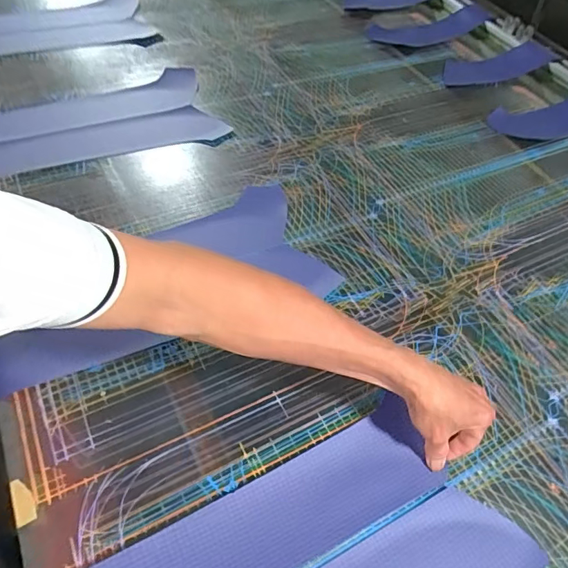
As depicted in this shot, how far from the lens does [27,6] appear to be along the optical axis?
117.7 centimetres

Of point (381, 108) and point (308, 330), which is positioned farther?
point (381, 108)

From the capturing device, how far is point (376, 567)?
15.21 inches

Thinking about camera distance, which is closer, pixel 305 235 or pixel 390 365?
pixel 390 365

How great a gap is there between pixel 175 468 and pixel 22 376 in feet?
0.754

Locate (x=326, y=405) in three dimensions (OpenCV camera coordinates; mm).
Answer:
(50, 140, 495)

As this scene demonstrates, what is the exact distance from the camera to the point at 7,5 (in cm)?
117.6

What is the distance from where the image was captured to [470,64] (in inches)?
39.32

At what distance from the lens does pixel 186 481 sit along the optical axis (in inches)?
17.72

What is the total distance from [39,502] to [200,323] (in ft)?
0.862

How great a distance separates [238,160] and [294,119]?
0.165 metres

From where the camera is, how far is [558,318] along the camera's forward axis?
559mm

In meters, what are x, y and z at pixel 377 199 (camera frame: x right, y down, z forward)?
(0.156, -0.136, 0.726)

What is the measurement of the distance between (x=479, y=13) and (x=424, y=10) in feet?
0.485

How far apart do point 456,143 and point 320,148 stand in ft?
0.839

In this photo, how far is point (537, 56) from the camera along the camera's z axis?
0.957 meters

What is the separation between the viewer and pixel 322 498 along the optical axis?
0.428m

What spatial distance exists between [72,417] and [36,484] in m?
0.072

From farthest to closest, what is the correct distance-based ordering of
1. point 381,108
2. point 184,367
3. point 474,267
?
point 381,108
point 474,267
point 184,367

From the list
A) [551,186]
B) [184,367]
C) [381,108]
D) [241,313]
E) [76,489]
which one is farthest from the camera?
[381,108]

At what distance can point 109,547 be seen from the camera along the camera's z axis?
412mm

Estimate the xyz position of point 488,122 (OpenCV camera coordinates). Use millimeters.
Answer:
(400, -312, 851)

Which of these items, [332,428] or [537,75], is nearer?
[332,428]
